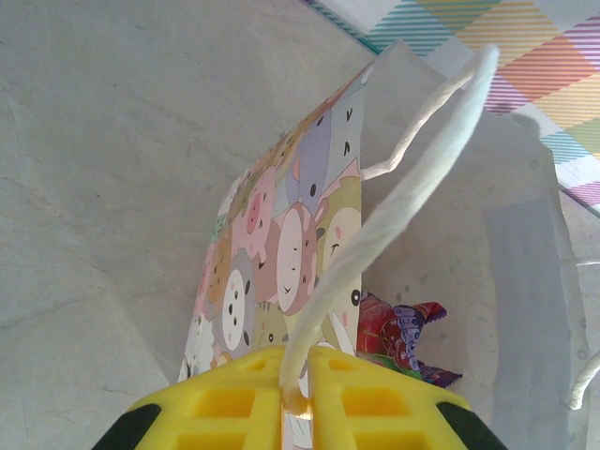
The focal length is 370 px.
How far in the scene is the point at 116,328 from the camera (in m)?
0.324

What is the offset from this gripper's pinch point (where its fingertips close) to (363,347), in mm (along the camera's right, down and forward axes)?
(40, 37, 125)

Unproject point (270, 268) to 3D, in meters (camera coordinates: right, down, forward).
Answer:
(-0.013, 0.022, 0.193)

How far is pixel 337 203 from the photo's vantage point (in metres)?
0.146

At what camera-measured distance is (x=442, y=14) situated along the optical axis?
0.468m

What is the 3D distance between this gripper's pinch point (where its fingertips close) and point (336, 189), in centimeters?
7.6

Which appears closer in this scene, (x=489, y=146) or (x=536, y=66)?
(x=489, y=146)

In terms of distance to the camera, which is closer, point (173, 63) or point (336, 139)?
point (336, 139)

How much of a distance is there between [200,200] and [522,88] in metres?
0.496

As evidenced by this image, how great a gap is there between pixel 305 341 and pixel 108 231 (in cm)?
30.6

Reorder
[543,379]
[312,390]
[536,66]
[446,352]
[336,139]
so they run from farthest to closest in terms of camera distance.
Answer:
[536,66] > [446,352] > [543,379] > [336,139] > [312,390]

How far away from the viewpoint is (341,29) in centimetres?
50.8

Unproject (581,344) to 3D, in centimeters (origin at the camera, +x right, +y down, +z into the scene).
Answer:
(15.2, 6.3, 19.3)

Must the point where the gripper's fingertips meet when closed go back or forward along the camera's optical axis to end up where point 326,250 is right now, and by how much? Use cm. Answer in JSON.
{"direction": "forward", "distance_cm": 5.3}

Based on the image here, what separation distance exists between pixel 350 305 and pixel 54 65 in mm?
363

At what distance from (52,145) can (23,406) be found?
0.215 m

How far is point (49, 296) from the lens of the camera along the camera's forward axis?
304mm

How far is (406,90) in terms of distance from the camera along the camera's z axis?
0.186m

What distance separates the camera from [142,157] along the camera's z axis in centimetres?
35.6

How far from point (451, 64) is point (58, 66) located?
0.497 m

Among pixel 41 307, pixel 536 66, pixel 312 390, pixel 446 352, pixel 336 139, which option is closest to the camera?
pixel 312 390

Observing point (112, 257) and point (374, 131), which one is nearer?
point (374, 131)

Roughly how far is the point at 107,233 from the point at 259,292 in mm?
200

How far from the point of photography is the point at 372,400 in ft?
0.231

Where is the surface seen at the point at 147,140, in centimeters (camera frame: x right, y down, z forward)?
(-14.5, -8.5, 36.0)

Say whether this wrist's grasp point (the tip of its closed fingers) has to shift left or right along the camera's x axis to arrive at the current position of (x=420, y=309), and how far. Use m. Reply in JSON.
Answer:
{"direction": "right", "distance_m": 0.075}

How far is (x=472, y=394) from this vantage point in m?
0.235
